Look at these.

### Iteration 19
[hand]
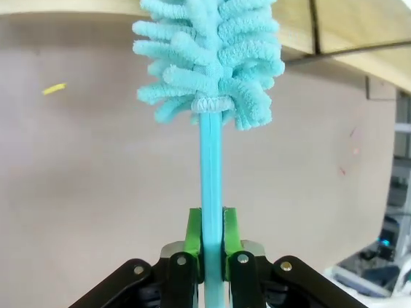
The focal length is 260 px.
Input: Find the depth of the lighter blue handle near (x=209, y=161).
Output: 11.9 cm
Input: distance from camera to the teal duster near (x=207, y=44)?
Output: 10.5 cm
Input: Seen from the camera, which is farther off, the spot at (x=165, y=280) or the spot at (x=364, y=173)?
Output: the spot at (x=364, y=173)
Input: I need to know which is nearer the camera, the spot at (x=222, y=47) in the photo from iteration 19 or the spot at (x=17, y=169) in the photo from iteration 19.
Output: the spot at (x=222, y=47) in the photo from iteration 19
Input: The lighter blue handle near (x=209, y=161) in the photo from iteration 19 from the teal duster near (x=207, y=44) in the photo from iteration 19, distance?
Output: 5.1 cm

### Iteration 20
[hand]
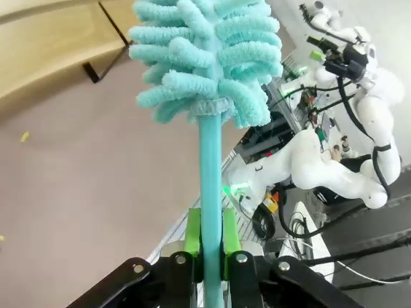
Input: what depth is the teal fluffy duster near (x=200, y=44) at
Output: 10.6 cm
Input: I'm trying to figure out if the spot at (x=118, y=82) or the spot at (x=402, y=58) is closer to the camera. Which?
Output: the spot at (x=118, y=82)
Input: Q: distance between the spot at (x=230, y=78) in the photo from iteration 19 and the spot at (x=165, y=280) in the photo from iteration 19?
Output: 8.7 cm
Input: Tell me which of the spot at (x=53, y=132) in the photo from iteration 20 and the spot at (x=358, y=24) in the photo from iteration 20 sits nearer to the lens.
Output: the spot at (x=53, y=132) in the photo from iteration 20
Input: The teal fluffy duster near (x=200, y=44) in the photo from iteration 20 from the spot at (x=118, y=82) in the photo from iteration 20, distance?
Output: 64.7 cm
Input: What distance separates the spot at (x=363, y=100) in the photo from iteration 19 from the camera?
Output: 56.0 cm
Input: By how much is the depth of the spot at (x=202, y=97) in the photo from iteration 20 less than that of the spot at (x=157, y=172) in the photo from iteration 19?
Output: 24.0 cm
